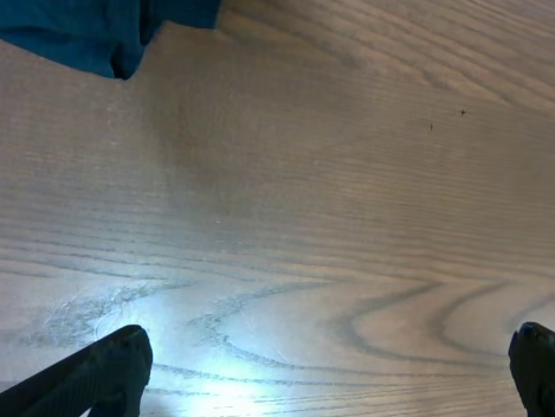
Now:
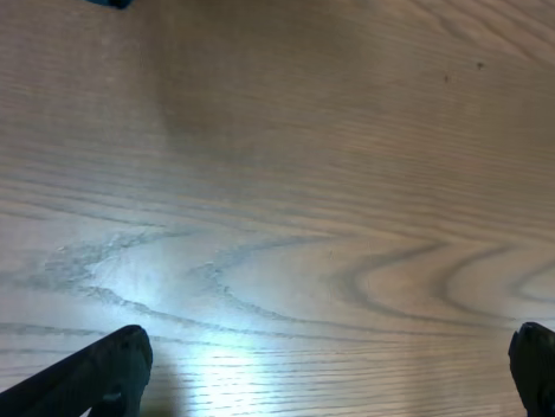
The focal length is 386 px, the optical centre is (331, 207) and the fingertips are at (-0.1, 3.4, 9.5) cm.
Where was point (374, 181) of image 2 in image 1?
[367, 227]
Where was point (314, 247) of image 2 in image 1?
[311, 293]
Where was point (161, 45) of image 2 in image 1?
[162, 110]
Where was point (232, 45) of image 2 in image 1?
[230, 106]
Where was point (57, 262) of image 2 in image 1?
[60, 318]
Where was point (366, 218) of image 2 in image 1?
[361, 263]
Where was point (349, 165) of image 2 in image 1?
[343, 212]
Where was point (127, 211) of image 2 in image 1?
[129, 266]
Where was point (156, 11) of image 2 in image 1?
[159, 79]
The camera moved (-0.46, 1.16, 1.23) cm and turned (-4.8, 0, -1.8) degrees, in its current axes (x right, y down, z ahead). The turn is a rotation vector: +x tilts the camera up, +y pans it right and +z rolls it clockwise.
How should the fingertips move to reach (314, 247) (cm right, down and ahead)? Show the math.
Same point in image 1: (311, 293)
Lens distortion: small
Without the rotation = (311, 293) rotated by (4.8, 0, 1.8) degrees = (309, 259)
Disparity in y = 259 − 247 = 12 px
Pixels from centre = 259 − 207 = 52 px
Depth = (focal length × move down − pixels from centre × move ahead) ÷ disparity = (386 × 1.16 − 52 × 1.23) ÷ 12 = (447.76 − 63.96) ÷ 12 = 383.8 ÷ 12 = 32.0 cm
Right of the camera = (x − centre x) × depth ÷ focal length = (314 − 331) × 32.0 ÷ 386 = -1.4 cm
Down from the camera = (y − centre y) × depth ÷ focal length = (247 − 207) × 32.0 ÷ 386 = 3.3 cm
Offset = (right, down, depth) − fingertips = (-1.4, 3.3, 32.0) − (-0.1, 3.4, 9.5) = (-1.3, -0.1, 22.5) cm
Would closing now pinch that exact spot? no
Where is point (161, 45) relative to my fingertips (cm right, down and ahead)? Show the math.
Same point in image 1: (162, 110)
Lens distortion: small
Without the rotation = (162, 110) rotated by (4.8, 0, 1.8) degrees = (161, 69)
Disparity in y = 69 − 45 = 24 px
Pixels from centre = 69 − 207 = -138 px
Depth = (focal length × move down − pixels from centre × move ahead) ÷ disparity = (386 × 1.16 − (-138) × 1.23) ÷ 24 = (447.76 − (-169.74)) ÷ 24 = 617.5 ÷ 24 = 25.7 cm
Right of the camera ≈ -11.5 cm
Down from the camera ≈ -11.0 cm
Offset = (right, down, depth) − fingertips = (-11.5, -11.0, 25.7) − (-0.1, 3.4, 9.5) = (-11.4, -14.4, 16.2) cm
Would closing now pinch that exact spot? no
